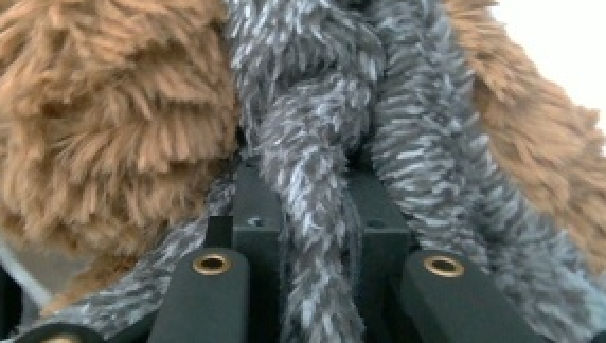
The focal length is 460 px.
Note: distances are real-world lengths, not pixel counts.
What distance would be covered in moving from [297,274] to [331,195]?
1.5cm

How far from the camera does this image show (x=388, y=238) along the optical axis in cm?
7.5

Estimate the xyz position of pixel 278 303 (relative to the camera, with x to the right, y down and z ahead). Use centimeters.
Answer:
(-0.4, 2.1, 7.5)

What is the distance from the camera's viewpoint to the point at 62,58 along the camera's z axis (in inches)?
3.23

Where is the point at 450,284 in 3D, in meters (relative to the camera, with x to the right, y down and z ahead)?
(0.020, 0.016, 0.068)

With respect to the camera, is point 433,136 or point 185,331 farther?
point 433,136

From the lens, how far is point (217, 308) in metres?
0.060

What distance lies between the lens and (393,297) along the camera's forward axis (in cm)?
7.4

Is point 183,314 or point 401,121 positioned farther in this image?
point 401,121

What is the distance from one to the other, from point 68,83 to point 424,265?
2.75 inches

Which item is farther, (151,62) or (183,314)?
(151,62)

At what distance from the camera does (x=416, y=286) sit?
0.068 m

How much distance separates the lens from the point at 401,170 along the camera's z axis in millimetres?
92

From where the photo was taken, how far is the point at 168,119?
0.294 feet

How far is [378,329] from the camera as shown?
0.259ft

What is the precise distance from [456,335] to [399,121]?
4.7cm

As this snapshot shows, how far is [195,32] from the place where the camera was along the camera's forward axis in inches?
3.50

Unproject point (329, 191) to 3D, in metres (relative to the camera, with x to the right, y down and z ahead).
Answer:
(0.004, 0.004, 0.083)
